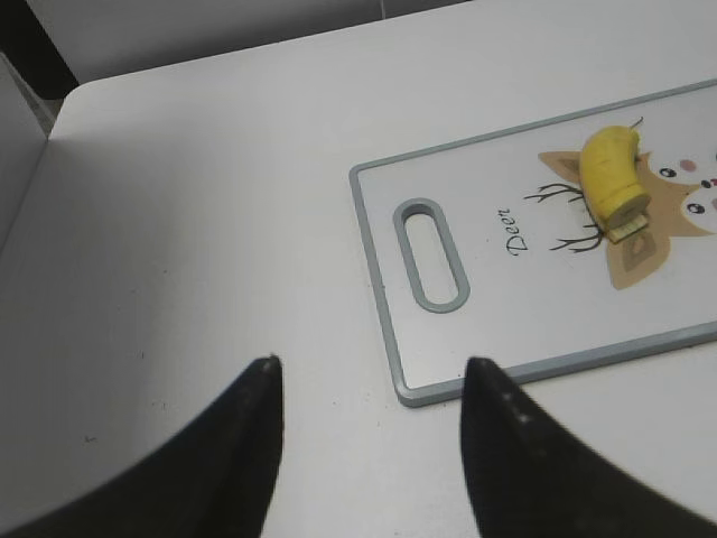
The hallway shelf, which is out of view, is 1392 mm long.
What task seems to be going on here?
The gripper seems to be reaching over a table to handle a yellow toy banana or the board it is on.

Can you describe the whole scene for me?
A white tabletop fills most of the view, with a white, grey-edged board on its right side. The board has a cartoon animal printed on it, and a yellow banana-like object rests over the picture. Two dark, blurry gripper fingers reach in from the bottom.

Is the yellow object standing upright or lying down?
The yellow object is lying down.

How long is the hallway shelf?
The hallway shelf is 1392 mm long.

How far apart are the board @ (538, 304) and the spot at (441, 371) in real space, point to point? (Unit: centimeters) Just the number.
8.1

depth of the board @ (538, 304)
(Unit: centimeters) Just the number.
36.6

